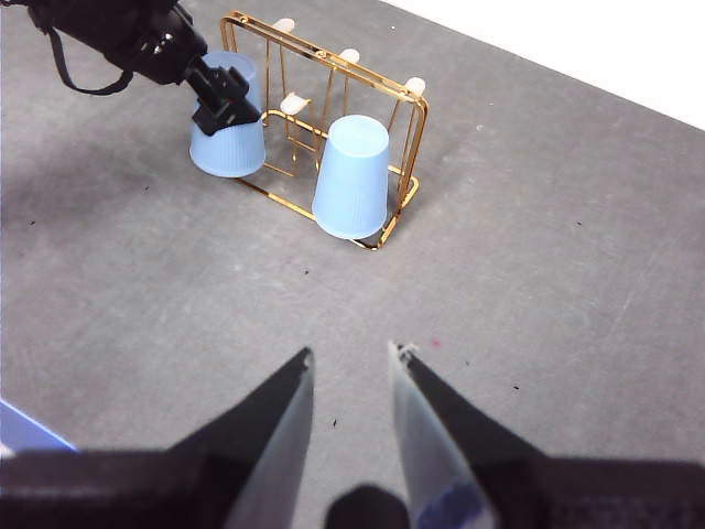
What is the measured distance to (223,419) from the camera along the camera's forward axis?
3.52 inches

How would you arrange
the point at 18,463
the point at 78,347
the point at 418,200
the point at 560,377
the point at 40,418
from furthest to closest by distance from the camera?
the point at 418,200 → the point at 560,377 → the point at 78,347 → the point at 40,418 → the point at 18,463

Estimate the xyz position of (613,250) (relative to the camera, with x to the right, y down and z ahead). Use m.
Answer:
(0.305, -0.015, 0.605)

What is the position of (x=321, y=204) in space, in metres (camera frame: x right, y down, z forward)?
(-0.041, -0.060, 0.506)

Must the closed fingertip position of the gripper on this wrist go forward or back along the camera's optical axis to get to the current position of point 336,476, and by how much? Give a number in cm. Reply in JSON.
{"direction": "forward", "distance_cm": 30.4}

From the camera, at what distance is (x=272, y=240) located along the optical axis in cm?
55.6

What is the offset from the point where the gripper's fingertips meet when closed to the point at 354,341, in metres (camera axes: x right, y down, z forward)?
(-0.007, 0.054, 0.371)

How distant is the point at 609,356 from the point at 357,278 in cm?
28.0

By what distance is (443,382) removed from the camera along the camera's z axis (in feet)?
0.351

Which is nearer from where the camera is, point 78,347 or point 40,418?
point 40,418

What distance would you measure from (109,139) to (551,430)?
0.590 m

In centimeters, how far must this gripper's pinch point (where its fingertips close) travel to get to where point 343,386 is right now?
35.9

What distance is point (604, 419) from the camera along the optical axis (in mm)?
492

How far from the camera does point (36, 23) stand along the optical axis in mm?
371

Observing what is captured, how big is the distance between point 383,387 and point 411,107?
15.79 inches

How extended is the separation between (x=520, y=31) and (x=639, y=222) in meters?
0.350

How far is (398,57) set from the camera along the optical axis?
0.754 m

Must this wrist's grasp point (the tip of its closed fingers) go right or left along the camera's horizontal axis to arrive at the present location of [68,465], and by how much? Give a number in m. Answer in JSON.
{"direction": "left", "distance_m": 0.032}

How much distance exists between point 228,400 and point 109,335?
132 mm

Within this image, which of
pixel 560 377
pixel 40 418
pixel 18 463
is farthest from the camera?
pixel 560 377

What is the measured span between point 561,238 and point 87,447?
1.779ft

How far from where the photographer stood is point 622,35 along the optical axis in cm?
70.6

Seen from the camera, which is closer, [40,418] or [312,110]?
[40,418]

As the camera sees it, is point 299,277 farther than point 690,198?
No

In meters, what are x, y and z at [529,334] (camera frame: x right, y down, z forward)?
(0.180, 0.077, 0.532)

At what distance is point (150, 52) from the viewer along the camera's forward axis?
40.7 cm

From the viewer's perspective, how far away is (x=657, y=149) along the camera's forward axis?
27.99 inches
